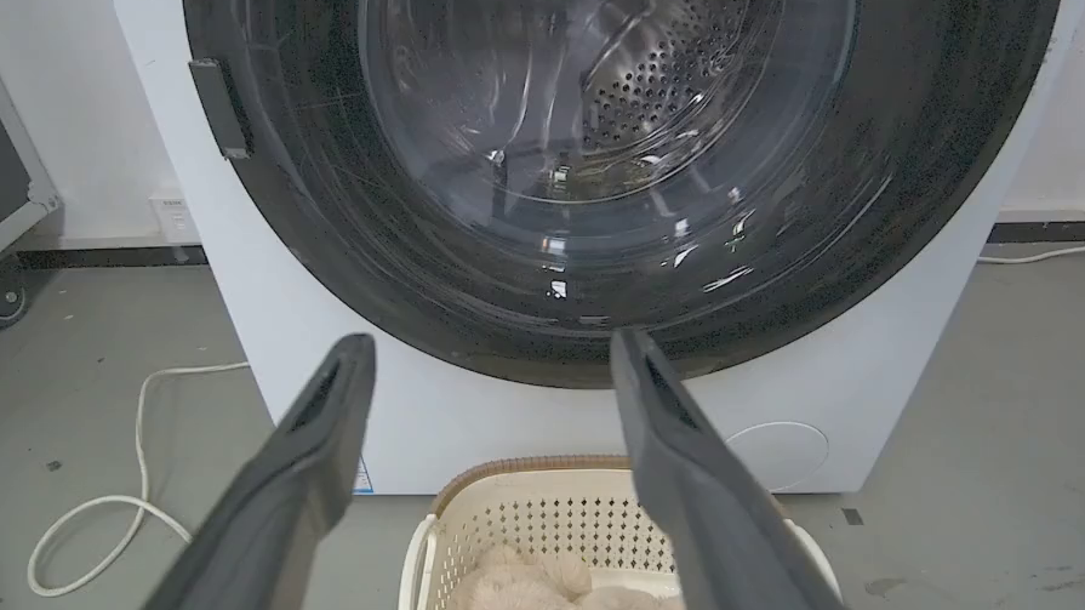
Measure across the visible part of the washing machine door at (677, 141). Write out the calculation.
Actual span ≈ 46.6 cm
Edge pixels: (247, 141), (1003, 141)
Apparent span = 1003 - 247 = 756 px
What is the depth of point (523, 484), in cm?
53.3
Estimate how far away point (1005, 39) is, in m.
0.315
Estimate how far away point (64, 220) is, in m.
1.098
